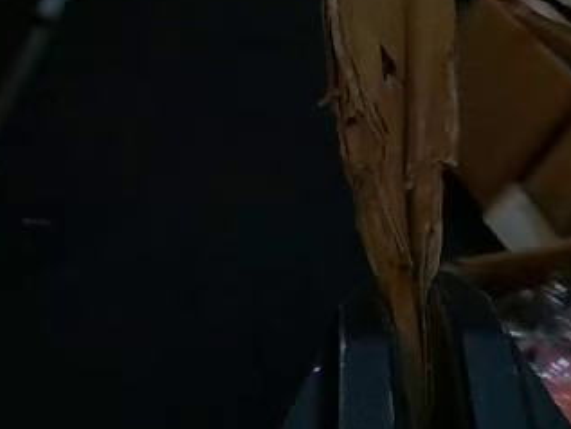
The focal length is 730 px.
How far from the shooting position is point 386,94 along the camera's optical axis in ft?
0.366

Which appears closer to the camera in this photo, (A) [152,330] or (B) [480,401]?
(B) [480,401]

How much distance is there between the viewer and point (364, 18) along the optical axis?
115mm

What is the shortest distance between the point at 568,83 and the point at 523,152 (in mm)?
112

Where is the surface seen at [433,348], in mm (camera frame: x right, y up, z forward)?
(18, -16, 89)

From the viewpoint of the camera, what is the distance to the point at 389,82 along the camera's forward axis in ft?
0.371

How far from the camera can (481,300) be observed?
9.1cm

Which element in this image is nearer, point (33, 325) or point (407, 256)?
point (407, 256)

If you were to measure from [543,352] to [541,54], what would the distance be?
55.0cm

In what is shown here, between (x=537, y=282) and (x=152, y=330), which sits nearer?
(x=537, y=282)

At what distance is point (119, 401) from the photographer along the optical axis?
90.9 cm

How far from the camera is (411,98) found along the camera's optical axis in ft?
0.372

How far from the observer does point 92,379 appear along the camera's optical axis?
924 mm

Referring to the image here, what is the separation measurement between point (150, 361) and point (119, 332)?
0.058 metres

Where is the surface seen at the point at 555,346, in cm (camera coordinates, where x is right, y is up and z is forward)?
(21.3, -10.5, 56.6)

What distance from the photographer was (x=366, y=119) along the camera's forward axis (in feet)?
0.352

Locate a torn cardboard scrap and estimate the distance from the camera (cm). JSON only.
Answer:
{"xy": [389, 96], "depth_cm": 11.2}
